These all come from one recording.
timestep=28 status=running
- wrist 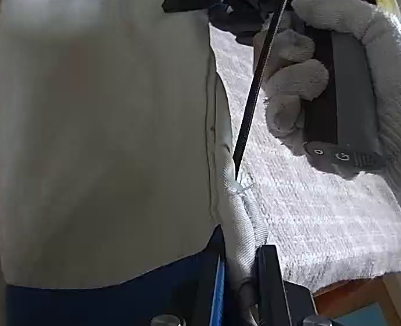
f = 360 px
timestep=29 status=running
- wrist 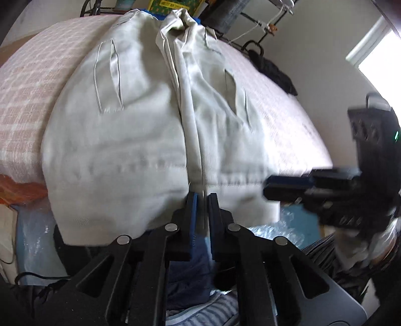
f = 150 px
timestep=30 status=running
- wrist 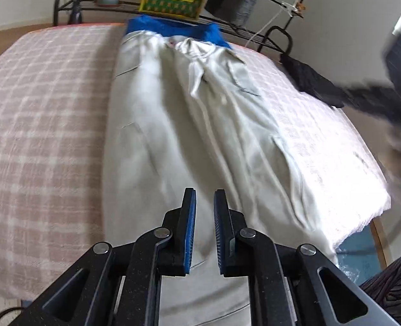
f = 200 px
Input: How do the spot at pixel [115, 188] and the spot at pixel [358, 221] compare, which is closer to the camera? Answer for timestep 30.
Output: the spot at pixel [115, 188]
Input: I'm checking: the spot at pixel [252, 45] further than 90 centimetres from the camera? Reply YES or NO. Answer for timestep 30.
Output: YES
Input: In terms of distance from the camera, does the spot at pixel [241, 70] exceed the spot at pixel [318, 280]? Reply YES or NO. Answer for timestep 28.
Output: YES
